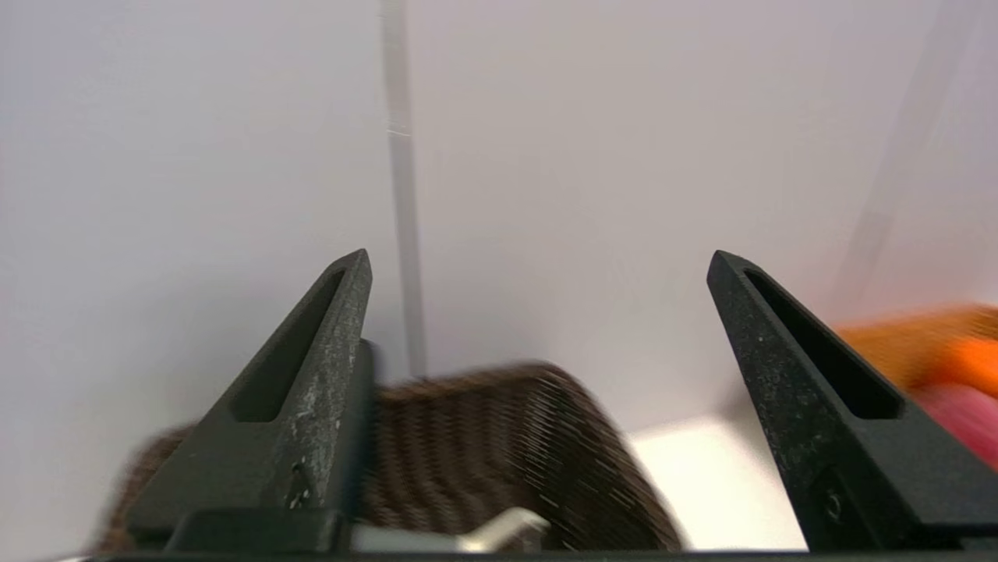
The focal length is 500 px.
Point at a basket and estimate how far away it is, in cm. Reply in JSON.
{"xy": [497, 439], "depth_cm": 40.3}
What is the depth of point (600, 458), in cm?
33.2
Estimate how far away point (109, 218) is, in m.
0.270
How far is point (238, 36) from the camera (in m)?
0.249
